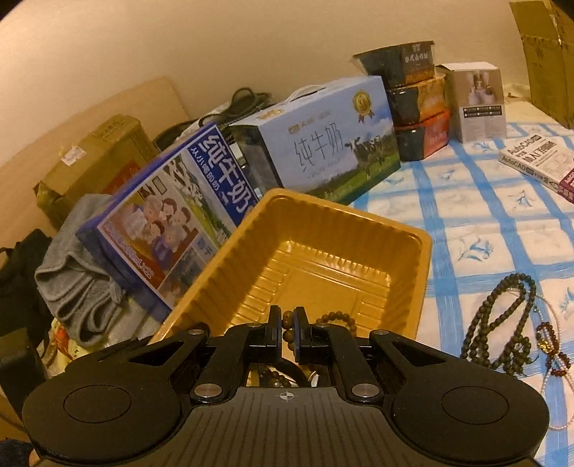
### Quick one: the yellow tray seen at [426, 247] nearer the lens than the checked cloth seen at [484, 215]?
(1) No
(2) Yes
(2) Yes

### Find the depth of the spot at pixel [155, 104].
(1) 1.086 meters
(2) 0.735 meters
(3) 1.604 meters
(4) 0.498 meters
(1) 1.086 meters

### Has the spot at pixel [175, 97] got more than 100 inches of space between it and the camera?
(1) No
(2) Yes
(1) No

